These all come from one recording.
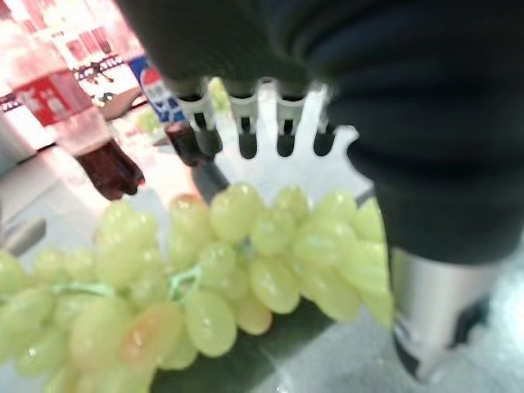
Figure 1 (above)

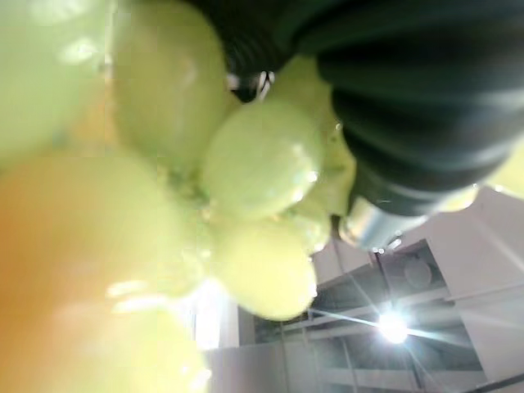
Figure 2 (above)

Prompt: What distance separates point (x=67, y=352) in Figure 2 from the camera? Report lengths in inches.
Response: Close to 2.5 inches.

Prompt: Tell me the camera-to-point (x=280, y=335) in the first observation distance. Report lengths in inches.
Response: 5.7 inches.

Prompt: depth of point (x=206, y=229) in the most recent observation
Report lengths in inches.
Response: I'd estimate 3.4 inches.

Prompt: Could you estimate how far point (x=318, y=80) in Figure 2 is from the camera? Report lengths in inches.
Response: The camera is 2.3 inches from point (x=318, y=80) in Figure 2.

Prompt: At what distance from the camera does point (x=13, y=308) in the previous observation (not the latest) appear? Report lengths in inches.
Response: Close to 5.3 inches.

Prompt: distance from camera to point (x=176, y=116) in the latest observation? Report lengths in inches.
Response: About 3.0 inches from the camera.

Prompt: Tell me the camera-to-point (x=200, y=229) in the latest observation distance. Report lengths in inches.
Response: It's about 3.3 inches away.

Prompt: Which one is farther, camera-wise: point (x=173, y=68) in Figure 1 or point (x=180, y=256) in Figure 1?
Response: Point (x=180, y=256) in Figure 1 is more distant.

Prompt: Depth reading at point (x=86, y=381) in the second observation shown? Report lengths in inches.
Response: The depth is 2.5 inches.

